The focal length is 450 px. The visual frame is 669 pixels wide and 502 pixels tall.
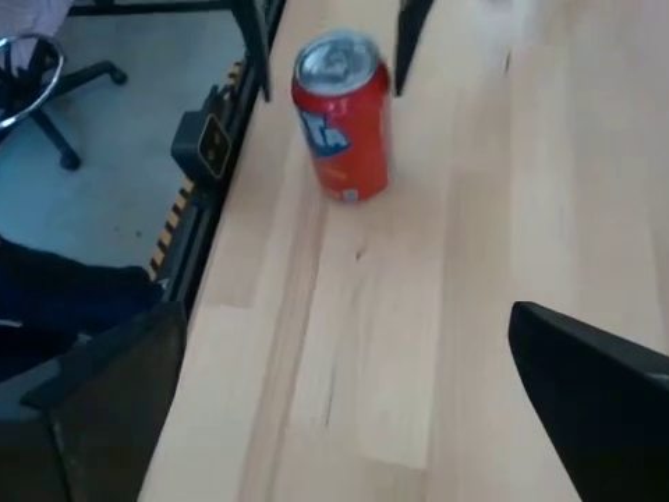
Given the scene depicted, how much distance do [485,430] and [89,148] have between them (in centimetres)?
168.7

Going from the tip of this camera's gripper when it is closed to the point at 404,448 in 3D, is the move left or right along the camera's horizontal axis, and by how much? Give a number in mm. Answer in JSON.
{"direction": "right", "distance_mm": 41}

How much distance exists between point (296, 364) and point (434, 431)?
103 mm

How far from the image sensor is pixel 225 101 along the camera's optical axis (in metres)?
0.44

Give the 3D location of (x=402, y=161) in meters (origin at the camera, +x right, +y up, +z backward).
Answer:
(0.057, 0.077, -0.390)

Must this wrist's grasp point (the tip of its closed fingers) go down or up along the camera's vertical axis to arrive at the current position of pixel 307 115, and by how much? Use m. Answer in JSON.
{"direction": "up", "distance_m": 0.105}

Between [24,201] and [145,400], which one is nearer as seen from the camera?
[145,400]

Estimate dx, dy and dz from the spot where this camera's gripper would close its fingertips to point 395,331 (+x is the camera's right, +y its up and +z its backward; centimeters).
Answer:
(3.9, -3.9, -21.9)

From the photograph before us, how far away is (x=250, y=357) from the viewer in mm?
335

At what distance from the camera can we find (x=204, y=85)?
163.5 centimetres

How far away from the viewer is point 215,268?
372 millimetres

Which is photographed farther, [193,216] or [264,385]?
[193,216]

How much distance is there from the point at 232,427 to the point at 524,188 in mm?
285

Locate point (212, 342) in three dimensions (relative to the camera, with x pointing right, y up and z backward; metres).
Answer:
(-0.094, -0.070, -0.345)

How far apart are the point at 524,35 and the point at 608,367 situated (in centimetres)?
43.4

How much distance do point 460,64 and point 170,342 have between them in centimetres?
41.3

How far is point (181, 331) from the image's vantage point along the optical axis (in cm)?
10.1

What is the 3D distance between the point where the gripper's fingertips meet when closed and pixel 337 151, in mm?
220

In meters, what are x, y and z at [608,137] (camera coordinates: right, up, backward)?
(0.219, 0.091, -0.373)

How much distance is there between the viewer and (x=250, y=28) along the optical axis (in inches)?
10.38

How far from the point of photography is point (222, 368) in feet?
1.10

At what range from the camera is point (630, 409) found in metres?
0.08

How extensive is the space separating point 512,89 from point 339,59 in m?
0.20

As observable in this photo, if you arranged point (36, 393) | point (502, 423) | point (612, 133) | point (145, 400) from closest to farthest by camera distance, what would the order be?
1. point (36, 393)
2. point (145, 400)
3. point (502, 423)
4. point (612, 133)

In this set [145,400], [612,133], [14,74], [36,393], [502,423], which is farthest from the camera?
[14,74]

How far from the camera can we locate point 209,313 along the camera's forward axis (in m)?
0.35

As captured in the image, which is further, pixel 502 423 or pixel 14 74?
pixel 14 74
